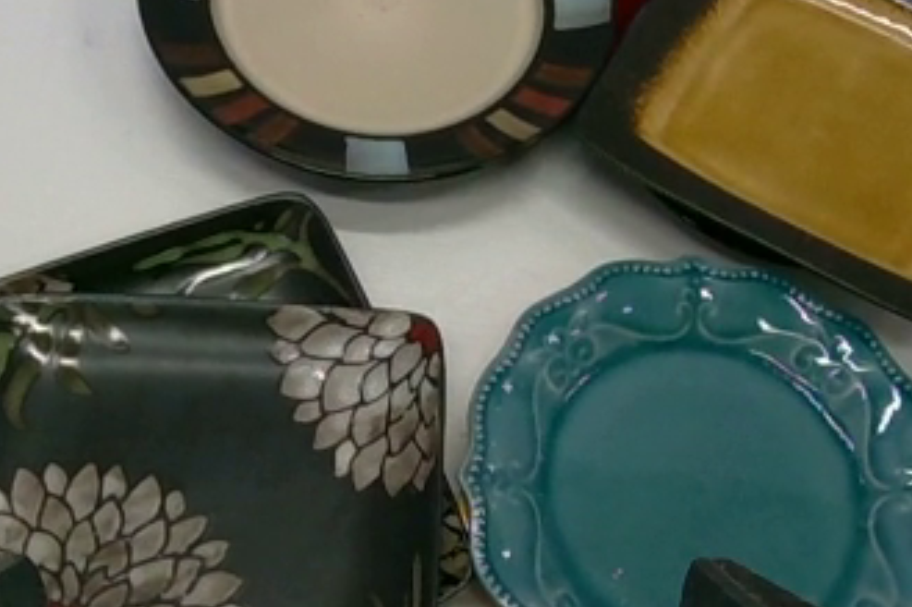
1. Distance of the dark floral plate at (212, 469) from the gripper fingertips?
28.2 centimetres.
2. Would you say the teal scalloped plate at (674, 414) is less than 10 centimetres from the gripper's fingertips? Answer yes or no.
No.
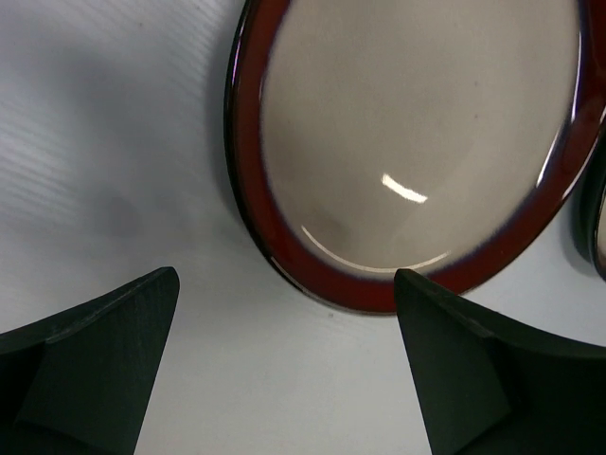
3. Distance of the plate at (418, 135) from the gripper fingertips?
10.0 centimetres.
